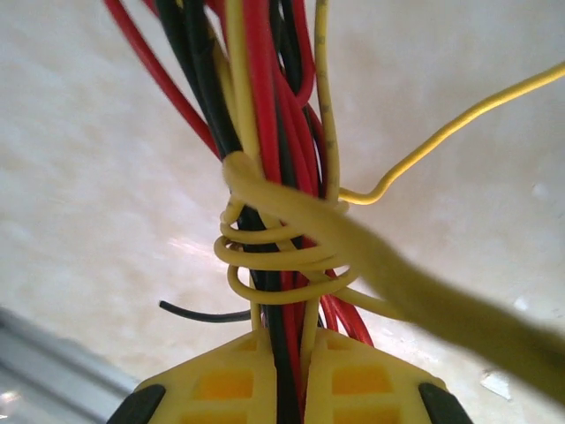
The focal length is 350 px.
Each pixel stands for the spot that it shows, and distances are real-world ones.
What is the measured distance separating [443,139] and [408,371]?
128mm

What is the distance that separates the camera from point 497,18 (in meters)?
0.153

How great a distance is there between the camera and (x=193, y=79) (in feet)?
0.215

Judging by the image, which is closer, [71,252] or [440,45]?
[440,45]

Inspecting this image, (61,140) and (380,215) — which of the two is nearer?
(380,215)

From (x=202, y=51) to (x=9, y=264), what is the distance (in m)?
0.245

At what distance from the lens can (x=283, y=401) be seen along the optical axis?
0.072 metres

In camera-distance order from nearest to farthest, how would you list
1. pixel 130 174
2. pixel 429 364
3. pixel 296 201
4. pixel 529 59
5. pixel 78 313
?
pixel 296 201 → pixel 529 59 → pixel 429 364 → pixel 130 174 → pixel 78 313

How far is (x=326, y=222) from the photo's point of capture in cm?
7.3

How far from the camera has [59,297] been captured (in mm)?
224

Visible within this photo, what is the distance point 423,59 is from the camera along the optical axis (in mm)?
161

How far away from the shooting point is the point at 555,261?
0.527 ft

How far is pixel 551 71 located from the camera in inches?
5.94

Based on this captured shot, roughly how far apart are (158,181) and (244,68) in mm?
151

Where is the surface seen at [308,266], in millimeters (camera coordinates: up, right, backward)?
(-11, 5, -74)

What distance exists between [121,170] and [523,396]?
0.246 m

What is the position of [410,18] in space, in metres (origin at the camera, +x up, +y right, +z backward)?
(0.092, 0.059, -0.160)

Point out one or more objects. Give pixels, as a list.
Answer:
- cables [265,168]
